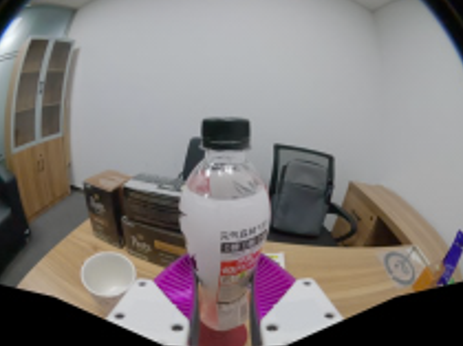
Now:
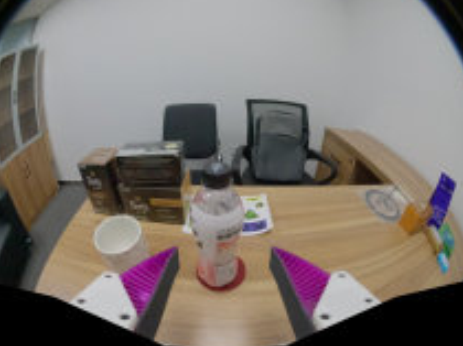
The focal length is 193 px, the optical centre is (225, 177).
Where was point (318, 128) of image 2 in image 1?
[343, 182]
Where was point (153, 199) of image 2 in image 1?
[157, 241]
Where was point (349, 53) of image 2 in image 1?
[379, 103]
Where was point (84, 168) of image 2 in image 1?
[89, 188]
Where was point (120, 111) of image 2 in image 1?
[145, 133]
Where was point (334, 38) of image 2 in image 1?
[366, 86]
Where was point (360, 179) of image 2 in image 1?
[379, 238]
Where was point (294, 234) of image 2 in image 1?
hidden
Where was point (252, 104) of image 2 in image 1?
[279, 150]
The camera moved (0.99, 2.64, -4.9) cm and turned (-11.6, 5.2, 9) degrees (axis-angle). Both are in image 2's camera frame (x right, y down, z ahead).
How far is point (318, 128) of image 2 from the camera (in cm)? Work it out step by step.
In image 1: (343, 182)
Lens distortion: too large to triangulate
Estimated depth ≈ 158.7 cm
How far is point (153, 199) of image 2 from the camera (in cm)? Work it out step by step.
In image 1: (157, 241)
Lens distortion: too large to triangulate
Estimated depth ≈ 38.0 cm
